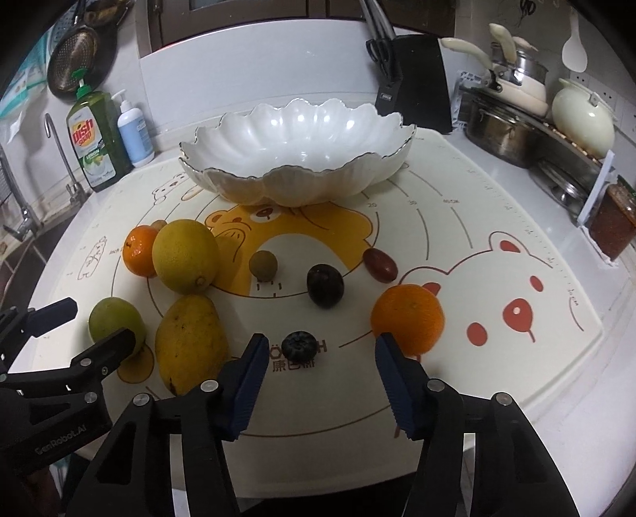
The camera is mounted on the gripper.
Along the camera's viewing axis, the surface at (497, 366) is 135 millimeters out.
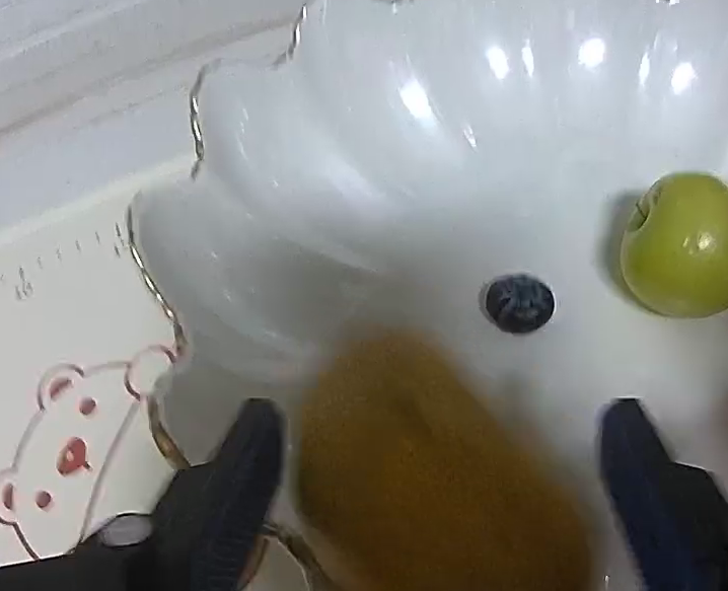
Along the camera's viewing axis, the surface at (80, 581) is 69 millimeters out.
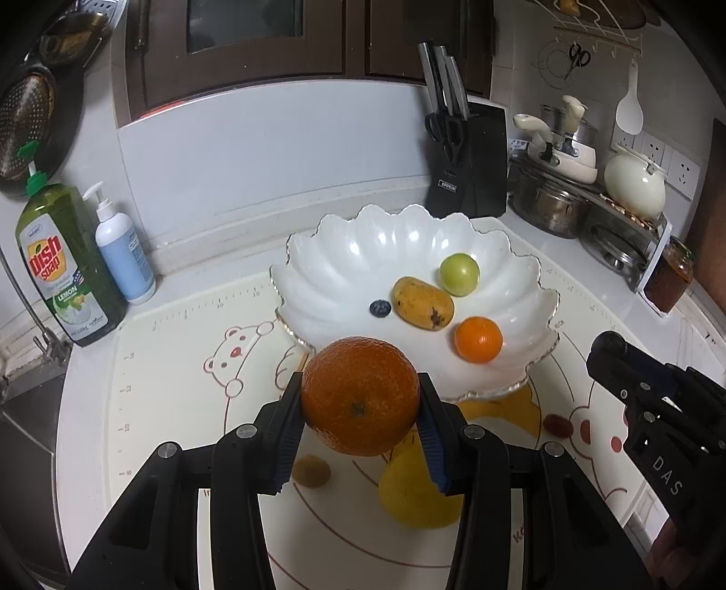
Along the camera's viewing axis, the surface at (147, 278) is 314 millimeters out.
